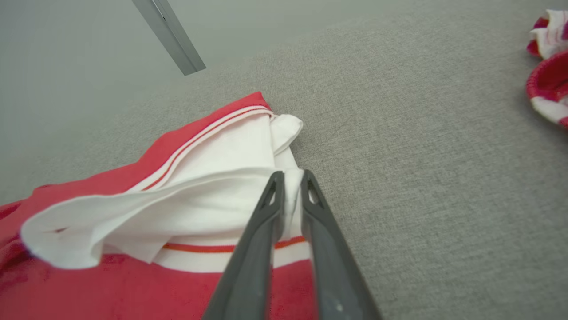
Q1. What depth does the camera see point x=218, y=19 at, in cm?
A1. 52.7 cm.

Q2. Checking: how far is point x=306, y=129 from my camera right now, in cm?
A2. 16.7 cm.

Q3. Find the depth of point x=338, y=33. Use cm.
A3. 25.9 cm.

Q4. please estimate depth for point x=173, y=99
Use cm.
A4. 26.8 cm.

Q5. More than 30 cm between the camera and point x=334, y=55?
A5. No.

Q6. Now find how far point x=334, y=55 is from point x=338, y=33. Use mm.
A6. 56 mm.

